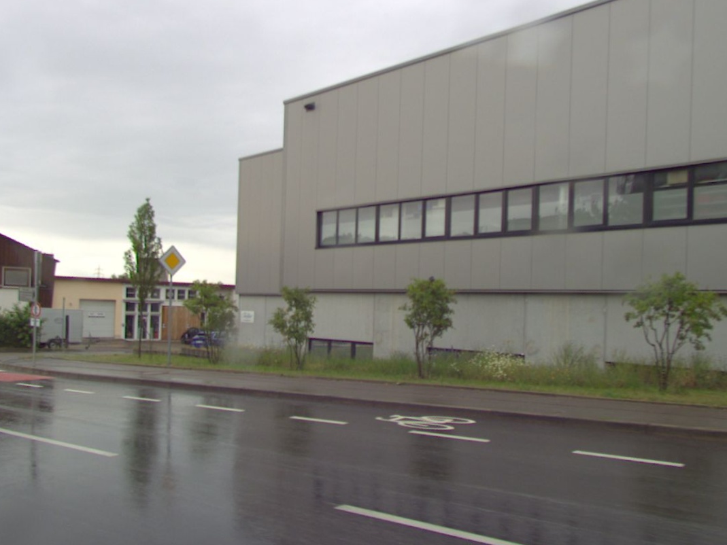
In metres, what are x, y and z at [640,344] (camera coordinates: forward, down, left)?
(17.33, 1.74, -6.81)

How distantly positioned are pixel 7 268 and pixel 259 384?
42103 millimetres

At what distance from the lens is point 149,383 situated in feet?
46.2

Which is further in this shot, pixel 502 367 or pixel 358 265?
pixel 358 265

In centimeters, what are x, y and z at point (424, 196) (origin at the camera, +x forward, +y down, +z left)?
(2200, -234, -191)

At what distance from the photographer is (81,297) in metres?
51.5

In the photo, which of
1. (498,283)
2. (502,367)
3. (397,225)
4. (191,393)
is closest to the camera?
(191,393)

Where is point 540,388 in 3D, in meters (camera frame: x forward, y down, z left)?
(12.12, 1.98, -3.09)

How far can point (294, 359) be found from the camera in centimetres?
2032

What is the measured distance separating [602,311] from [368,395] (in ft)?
30.2

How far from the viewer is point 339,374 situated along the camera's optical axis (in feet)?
52.5

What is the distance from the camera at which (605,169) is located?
59.2 feet

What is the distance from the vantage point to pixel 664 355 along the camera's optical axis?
15.3 m

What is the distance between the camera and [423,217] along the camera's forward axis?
26394 mm

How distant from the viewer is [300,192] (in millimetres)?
26444

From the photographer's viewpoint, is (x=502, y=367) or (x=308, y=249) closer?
(x=502, y=367)

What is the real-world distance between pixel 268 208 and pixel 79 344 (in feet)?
54.4

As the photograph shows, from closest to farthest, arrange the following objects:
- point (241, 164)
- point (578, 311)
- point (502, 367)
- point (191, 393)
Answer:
point (191, 393) → point (502, 367) → point (578, 311) → point (241, 164)

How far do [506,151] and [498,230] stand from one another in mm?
2191

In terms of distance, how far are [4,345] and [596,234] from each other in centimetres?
3365

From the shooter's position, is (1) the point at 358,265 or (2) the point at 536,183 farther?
(1) the point at 358,265

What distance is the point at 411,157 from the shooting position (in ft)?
73.8

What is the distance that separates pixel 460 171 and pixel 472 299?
12.6ft
